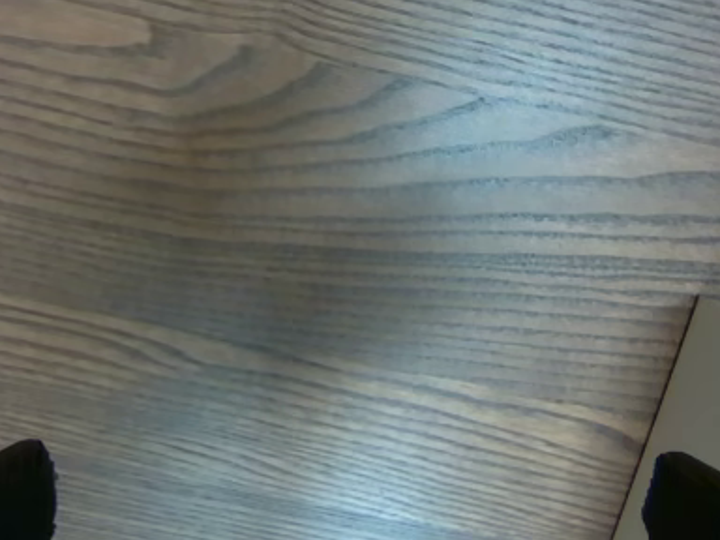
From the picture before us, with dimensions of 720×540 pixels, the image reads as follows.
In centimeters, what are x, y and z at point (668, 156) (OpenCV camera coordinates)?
(12.4, -4.6, 24.4)

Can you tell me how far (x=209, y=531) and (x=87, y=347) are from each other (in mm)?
103

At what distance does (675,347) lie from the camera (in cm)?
26.4

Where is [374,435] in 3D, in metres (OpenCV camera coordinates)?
(0.006, 0.074, 0.274)

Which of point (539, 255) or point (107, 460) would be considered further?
point (107, 460)

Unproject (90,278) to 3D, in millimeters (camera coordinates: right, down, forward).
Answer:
(-114, 4, 256)

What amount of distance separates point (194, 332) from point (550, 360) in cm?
15.4

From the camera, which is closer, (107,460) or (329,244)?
(329,244)

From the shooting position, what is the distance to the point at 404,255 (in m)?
0.254

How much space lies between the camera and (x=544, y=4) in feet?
0.756

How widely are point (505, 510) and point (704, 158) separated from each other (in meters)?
0.176

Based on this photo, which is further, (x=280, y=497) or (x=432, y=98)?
(x=280, y=497)

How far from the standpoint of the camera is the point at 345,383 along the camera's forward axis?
0.877 feet

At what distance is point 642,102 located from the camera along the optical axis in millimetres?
239

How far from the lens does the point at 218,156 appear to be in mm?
244

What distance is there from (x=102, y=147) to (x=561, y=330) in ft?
0.675

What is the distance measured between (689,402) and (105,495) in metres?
0.258

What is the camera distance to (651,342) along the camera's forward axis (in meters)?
0.263

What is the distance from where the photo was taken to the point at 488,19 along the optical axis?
0.761 ft

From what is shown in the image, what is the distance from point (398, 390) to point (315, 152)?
10.9 cm

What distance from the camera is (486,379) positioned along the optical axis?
0.267 meters
